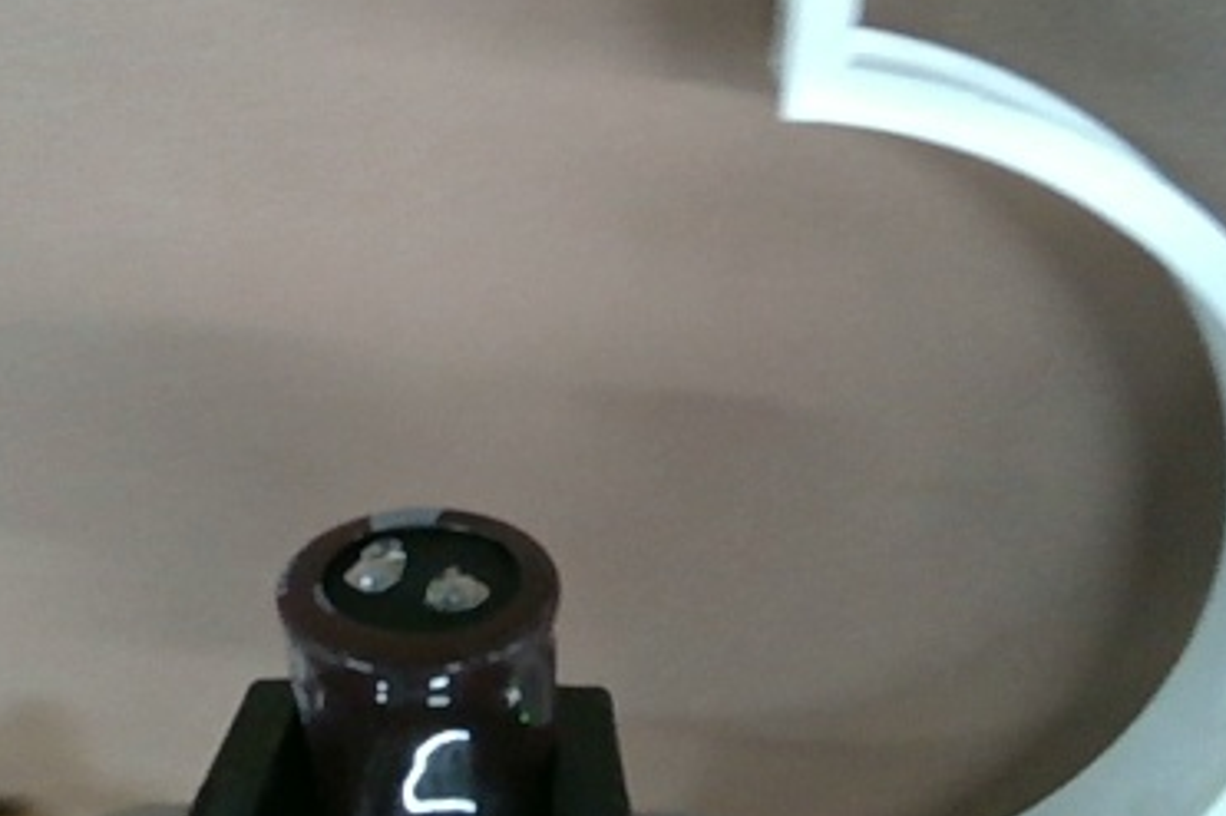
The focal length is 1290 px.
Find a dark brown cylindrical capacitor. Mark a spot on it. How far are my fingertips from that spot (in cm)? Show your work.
Where the fingertips would meet: pixel (425, 802), depth ≈ 16.4 cm
Dark brown cylindrical capacitor: pixel (418, 616), depth ≈ 13.4 cm
Forward = object depth − fingertip depth = 13.4 − 16.4 = -3.0 cm
Right of the fingertips ≈ 0.1 cm
Down from the fingertips ≈ -3.1 cm
Distance = √(forward² + right² + down²) = √((-3.0)² + 0.1² + (-3.1)²) = 4.3 cm
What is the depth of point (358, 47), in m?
0.185
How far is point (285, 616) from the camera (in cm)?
13.5
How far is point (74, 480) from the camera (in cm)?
21.9
